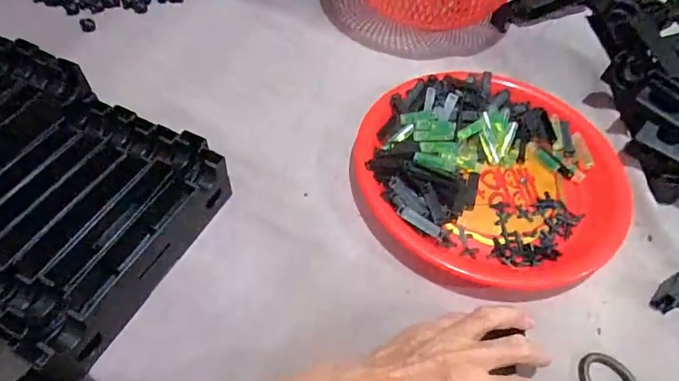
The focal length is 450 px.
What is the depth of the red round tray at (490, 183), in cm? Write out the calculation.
Edges: (350, 183), (629, 183)
True size ≈ 27.8 cm
Size in the image = 629 − 350 = 279 px
Distance = focal length × true size / size in the image = 450 × 27.8 / 279 = 44.8 cm
